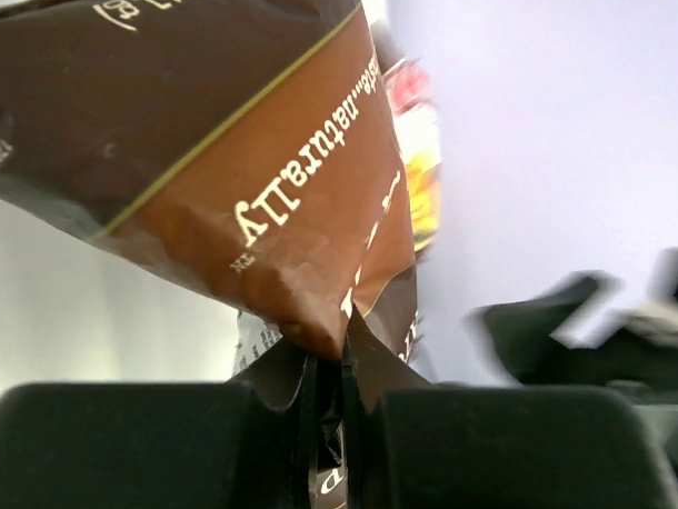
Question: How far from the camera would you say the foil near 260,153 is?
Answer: Around 0.086m

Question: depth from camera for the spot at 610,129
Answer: Around 0.595m

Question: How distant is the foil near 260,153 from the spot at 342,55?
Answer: Around 0.038m

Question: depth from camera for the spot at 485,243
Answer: Around 0.685m

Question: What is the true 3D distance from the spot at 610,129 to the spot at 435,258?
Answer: Around 0.309m

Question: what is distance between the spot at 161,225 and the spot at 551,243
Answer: Around 0.670m

